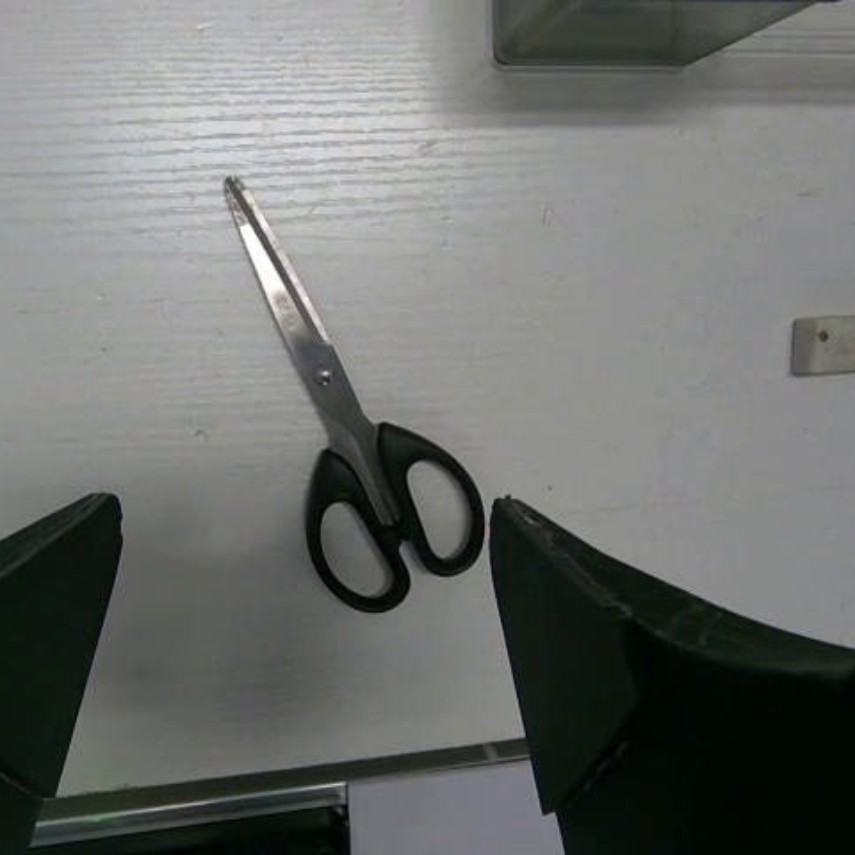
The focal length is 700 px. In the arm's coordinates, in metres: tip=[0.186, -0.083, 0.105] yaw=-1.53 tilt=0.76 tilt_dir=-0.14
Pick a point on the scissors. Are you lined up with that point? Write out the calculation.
Scissors: at (362, 471)
Spot straight below the gripper: (265, 443)
Error right in the picture ≈ 0.034 m
Error up in the picture ≈ -0.010 m
Picture right, in the arm's axes = (cos(yaw), sin(yaw)) = (cos(-1.53), sin(-1.53)) = (0.041, -0.999)
Picture up, in the arm's axes = (-sin(yaw), cos(yaw)) = (0.999, 0.041)
Move = error right * picture right + error up * picture up = 0.034 * (0.041, -0.999) + (-0.010) * (0.999, 0.041) = (-0.009, -0.034) m
New position = tip + move = (0.186, -0.083) + (-0.009, -0.034) = (0.177, -0.117) m
Length of the move = sqrt((-0.009)^2 + (-0.034)^2) = 0.035 m
Lined up (within 0.02 m)? 0.035 >= 0.02, so no
